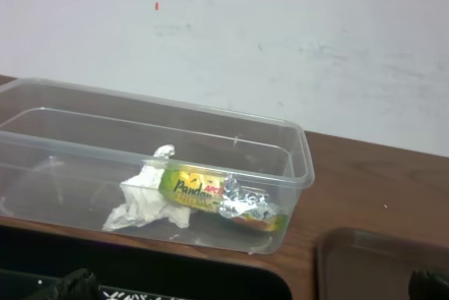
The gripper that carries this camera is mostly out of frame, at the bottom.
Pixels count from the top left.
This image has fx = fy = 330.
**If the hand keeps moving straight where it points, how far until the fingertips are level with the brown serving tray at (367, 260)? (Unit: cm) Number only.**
20

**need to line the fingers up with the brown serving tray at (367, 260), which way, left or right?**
right

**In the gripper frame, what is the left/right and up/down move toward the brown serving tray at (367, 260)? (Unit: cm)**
right: 12; down: 17

